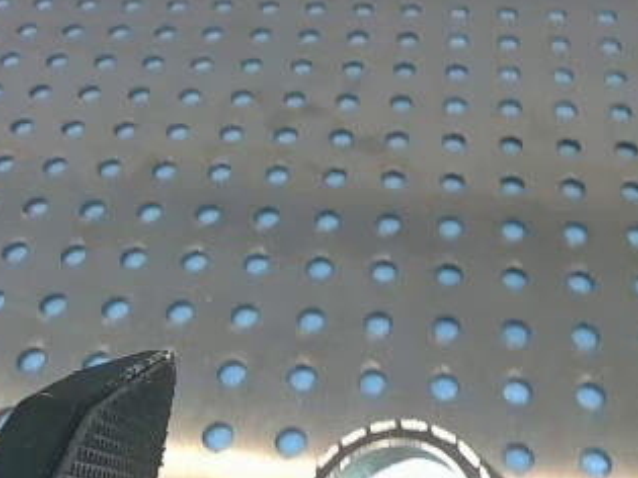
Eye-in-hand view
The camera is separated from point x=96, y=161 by 273 mm.
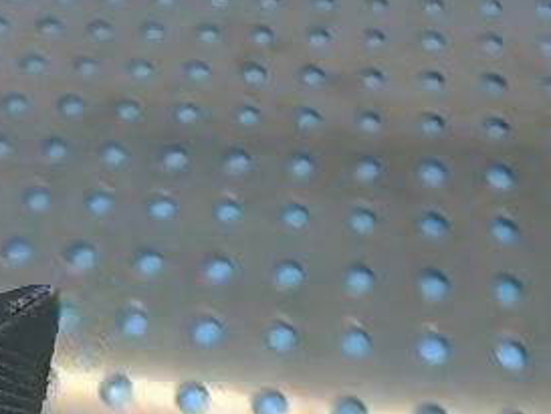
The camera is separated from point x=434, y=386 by 199 mm.
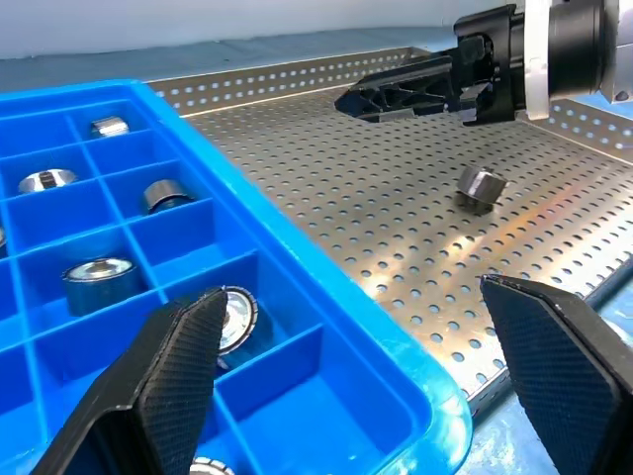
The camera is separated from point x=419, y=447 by 113 mm.
